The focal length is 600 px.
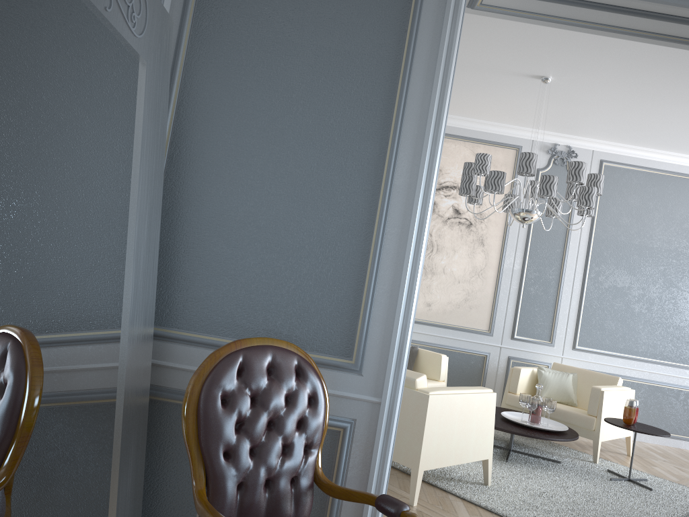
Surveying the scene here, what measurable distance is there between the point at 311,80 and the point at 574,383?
4.08 m

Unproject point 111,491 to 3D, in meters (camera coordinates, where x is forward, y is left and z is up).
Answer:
(1.67, 0.65, -0.68)

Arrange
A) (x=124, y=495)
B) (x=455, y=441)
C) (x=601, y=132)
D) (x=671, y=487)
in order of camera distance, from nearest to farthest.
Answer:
(x=124, y=495)
(x=455, y=441)
(x=671, y=487)
(x=601, y=132)

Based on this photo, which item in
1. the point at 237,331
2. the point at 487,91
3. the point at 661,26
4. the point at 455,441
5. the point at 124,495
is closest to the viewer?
the point at 124,495

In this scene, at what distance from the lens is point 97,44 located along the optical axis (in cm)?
144

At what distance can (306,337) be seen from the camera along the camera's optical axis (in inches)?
79.7

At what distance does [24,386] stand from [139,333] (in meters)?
0.62

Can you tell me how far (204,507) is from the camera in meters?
1.49

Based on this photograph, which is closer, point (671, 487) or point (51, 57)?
point (51, 57)

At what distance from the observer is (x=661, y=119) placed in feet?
15.9

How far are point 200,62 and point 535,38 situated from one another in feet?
8.22

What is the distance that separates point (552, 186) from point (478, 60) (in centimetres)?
110

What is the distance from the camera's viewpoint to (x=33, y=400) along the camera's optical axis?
4.00 ft

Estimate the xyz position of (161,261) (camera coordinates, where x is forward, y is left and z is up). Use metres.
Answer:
(2.04, 0.62, -0.05)

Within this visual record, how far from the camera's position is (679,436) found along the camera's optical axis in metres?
5.60

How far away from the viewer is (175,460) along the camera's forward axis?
2001mm

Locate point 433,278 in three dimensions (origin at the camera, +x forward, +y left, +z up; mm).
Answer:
(5676, -848, -288)

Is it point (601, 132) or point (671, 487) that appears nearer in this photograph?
point (671, 487)

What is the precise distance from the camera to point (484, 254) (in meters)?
5.69

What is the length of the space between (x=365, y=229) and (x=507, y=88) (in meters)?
3.19

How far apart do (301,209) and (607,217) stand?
4.54 m

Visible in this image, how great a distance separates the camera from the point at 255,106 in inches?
81.2

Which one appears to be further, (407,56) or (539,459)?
(539,459)
